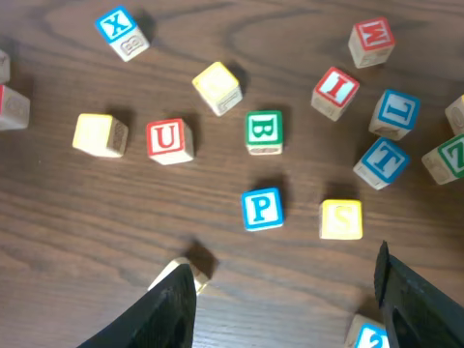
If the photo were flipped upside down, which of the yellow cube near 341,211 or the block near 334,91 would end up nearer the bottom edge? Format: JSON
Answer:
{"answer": "the block"}
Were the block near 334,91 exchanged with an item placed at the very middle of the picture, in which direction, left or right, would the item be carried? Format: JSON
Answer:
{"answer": "right"}
